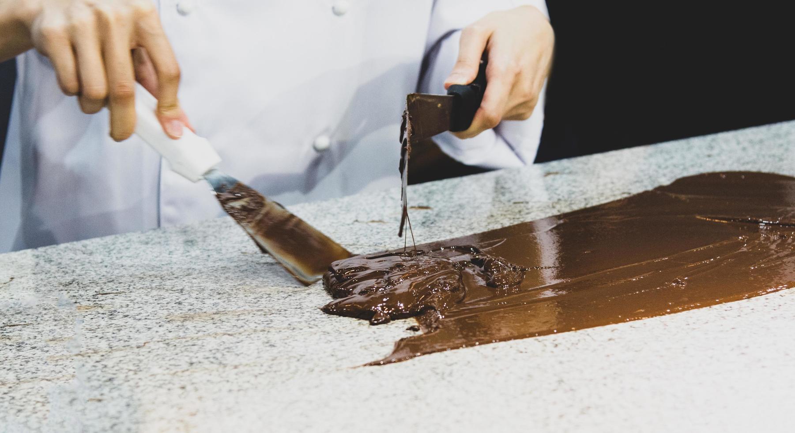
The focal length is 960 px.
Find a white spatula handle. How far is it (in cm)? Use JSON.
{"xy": [171, 150], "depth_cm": 66.8}
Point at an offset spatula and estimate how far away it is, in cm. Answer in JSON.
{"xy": [242, 199], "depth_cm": 68.0}
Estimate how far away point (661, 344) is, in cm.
57.3
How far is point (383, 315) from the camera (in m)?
0.611
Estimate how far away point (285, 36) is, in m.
0.890
